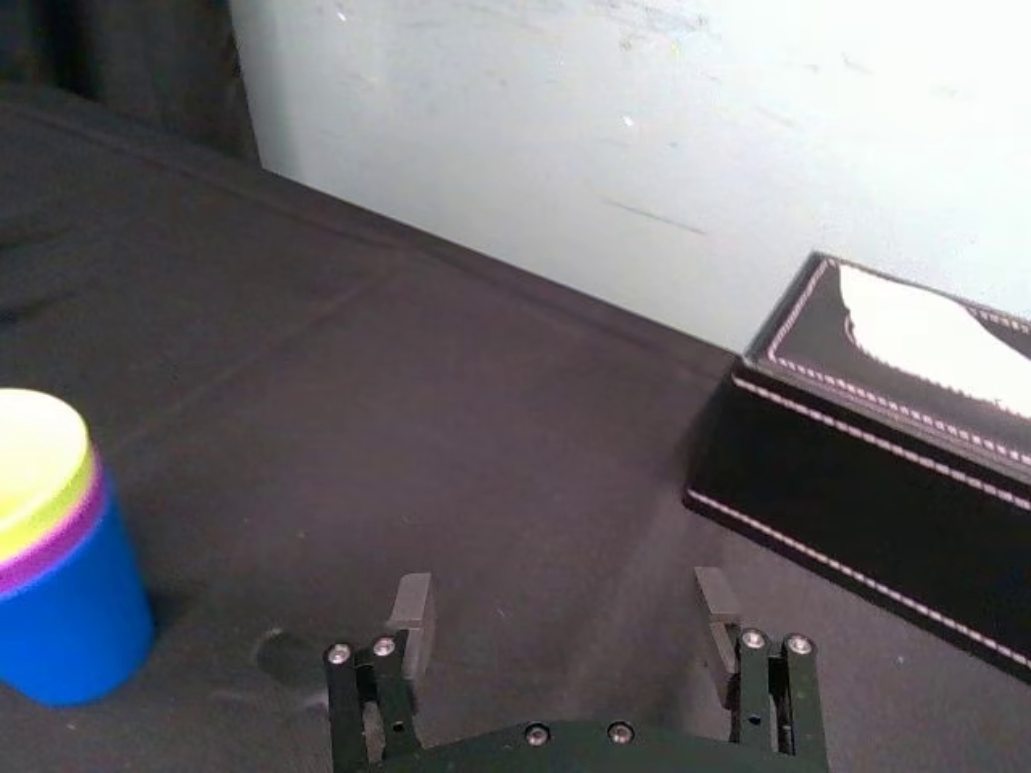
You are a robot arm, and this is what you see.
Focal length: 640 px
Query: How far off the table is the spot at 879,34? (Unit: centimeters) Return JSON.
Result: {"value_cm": 16.3}
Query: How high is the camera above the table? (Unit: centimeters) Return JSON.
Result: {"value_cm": 24.9}
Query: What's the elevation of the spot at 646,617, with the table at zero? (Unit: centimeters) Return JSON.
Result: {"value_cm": 0.0}
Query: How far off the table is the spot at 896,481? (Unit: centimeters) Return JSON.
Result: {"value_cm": 7.2}
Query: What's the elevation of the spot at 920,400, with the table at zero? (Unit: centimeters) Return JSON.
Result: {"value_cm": 9.6}
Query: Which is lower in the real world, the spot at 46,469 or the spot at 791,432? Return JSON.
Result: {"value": "spot at 791,432"}
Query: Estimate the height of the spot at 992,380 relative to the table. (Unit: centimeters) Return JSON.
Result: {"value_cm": 10.2}
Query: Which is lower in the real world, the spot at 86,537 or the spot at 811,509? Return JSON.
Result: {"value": "spot at 811,509"}
